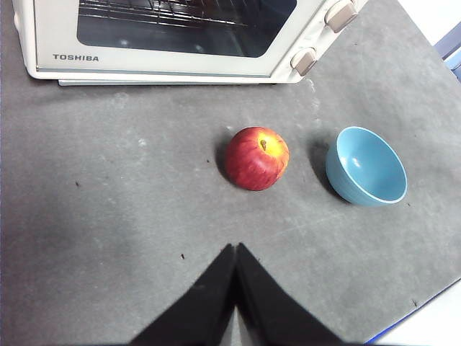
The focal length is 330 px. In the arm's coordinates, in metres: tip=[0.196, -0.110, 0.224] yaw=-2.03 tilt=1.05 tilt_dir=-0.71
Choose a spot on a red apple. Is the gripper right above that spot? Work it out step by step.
Red apple: pixel (257, 158)
Where the gripper would land: (140, 345)
Gap right in the picture ≈ 0.085 m
Gap up in the picture ≈ 0.179 m
Picture right, in the arm's axes = (cos(yaw), sin(yaw)) = (cos(-2.03), sin(-2.03)) = (-0.443, -0.896)
Picture up, in the arm's axes = (-sin(yaw), cos(yaw)) = (0.896, -0.443)
Move = gap right * picture right + gap up * picture up = 0.085 * (-0.443, -0.896) + 0.179 * (0.896, -0.443) = (0.123, -0.155) m
Goal = tip + move = (0.196, -0.110) + (0.123, -0.155) = (0.319, -0.265) m
Length of the move = sqrt(0.123^2 + (-0.155)^2) = 0.198 m
Lined up (within 0.02 m)? 0.198 >= 0.02, so no
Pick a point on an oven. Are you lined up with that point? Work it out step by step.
Oven: pixel (173, 37)
Where the gripper would land: (140, 345)
Gap right in the picture ≈ -0.032 m, ignoring height (the point only appears right of the landing spot because of the viewpoint)
Gap up in the picture ≈ 0.281 m
Picture right, in the arm's axes = (cos(yaw), sin(yaw)) = (cos(-2.03), sin(-2.03)) = (-0.443, -0.896)
Picture up, in the arm's axes = (-sin(yaw), cos(yaw)) = (0.896, -0.443)
Move = gap right * picture right + gap up * picture up = -0.032 * (-0.443, -0.896) + 0.281 * (0.896, -0.443) = (0.266, -0.096) m
Goal = tip + move = (0.196, -0.110) + (0.266, -0.096) = (0.462, -0.206) m
Length of the move = sqrt(0.266^2 + (-0.096)^2) = 0.283 m
Lined up (within 0.02 m)? 0.283 >= 0.02, so no
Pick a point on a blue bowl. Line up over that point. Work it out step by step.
Blue bowl: pixel (365, 166)
Where the gripper would land: (140, 345)
Gap right in the picture ≈ 0.299 m
Gap up in the picture ≈ 0.265 m
Picture right, in the arm's axes = (cos(yaw), sin(yaw)) = (cos(-2.03), sin(-2.03)) = (-0.443, -0.896)
Picture up, in the arm's axes = (-sin(yaw), cos(yaw)) = (0.896, -0.443)
Move = gap right * picture right + gap up * picture up = 0.299 * (-0.443, -0.896) + 0.265 * (0.896, -0.443) = (0.105, -0.385) m
Goal = tip + move = (0.196, -0.110) + (0.105, -0.385) = (0.301, -0.495) m
Length of the move = sqrt(0.105^2 + (-0.385)^2) = 0.399 m
Lined up to begin with (within 0.02 m)? 0.399 >= 0.02, so no
